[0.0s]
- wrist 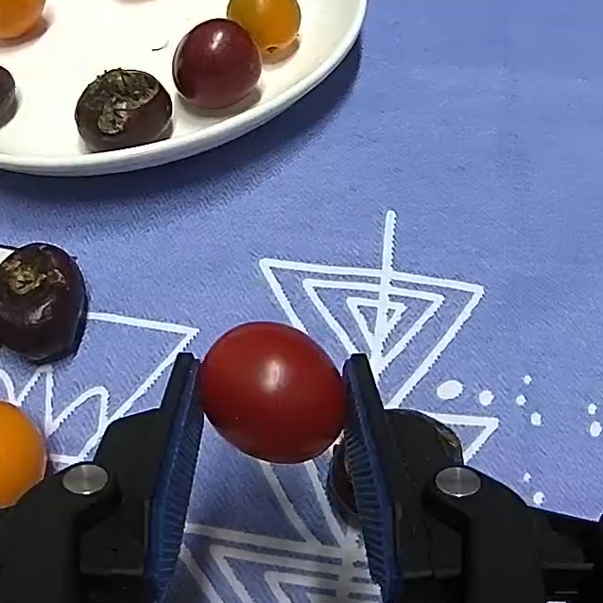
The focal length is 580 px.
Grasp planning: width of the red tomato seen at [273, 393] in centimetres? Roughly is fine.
3 centimeters
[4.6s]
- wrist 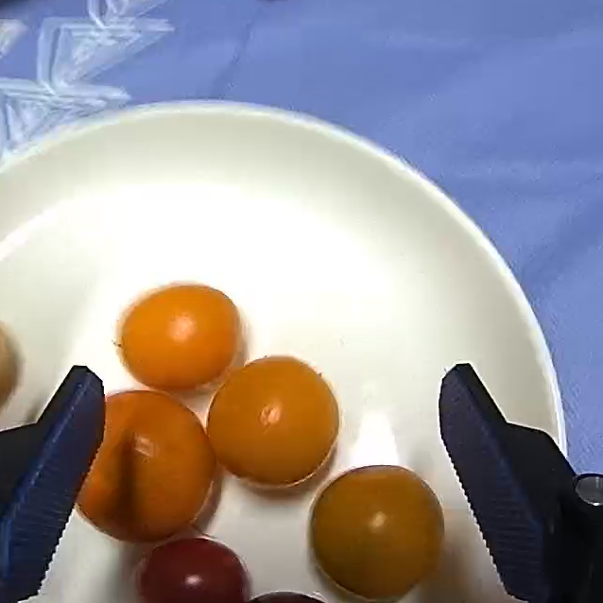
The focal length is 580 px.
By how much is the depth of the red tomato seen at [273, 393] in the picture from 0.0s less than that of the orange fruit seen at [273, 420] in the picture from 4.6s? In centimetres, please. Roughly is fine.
4 centimeters
